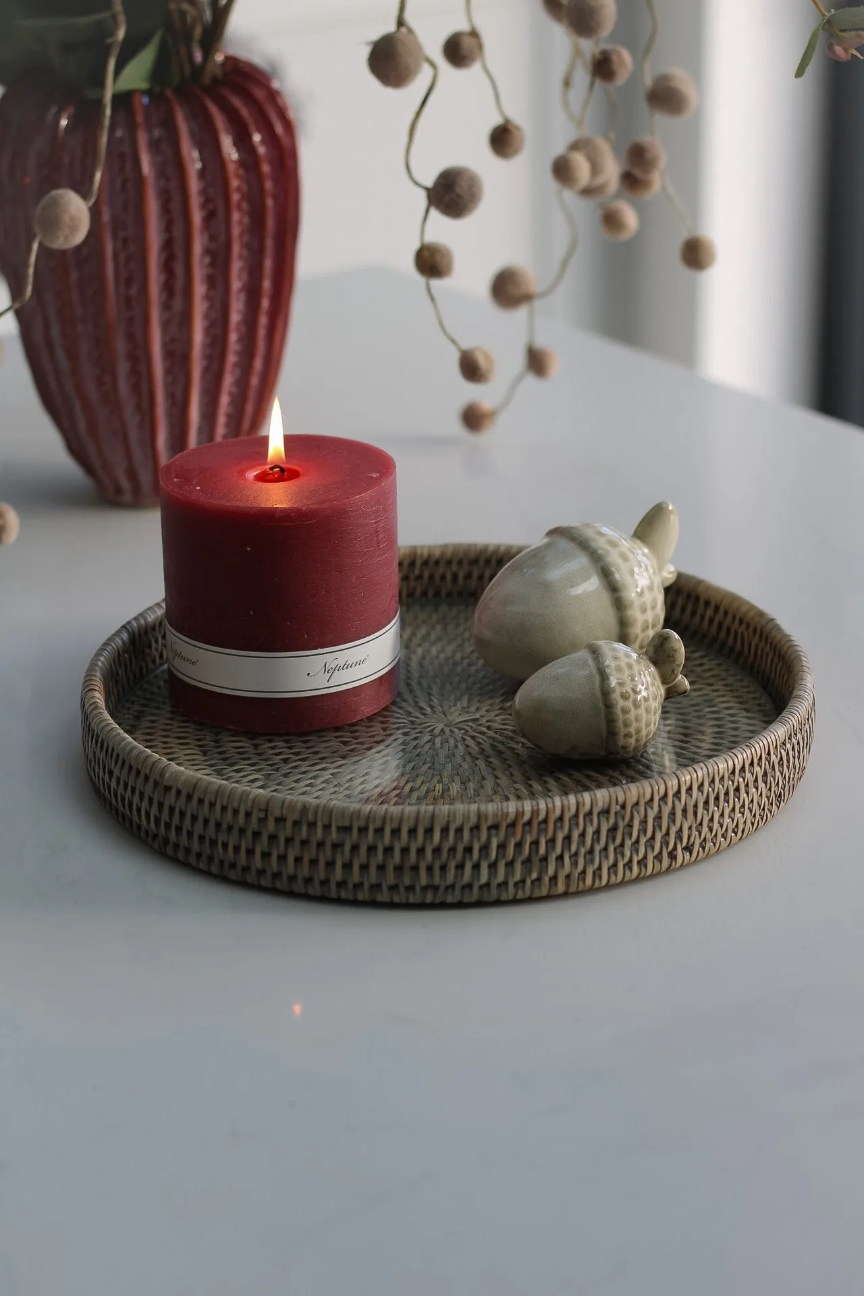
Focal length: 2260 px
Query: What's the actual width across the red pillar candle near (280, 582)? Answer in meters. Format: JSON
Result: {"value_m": 0.097}
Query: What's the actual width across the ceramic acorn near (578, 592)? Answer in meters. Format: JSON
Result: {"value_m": 0.064}
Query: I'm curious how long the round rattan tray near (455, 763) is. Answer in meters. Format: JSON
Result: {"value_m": 0.289}
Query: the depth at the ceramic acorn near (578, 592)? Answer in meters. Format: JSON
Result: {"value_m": 0.965}
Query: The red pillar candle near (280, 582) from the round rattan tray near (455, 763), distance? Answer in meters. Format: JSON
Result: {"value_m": 0.105}
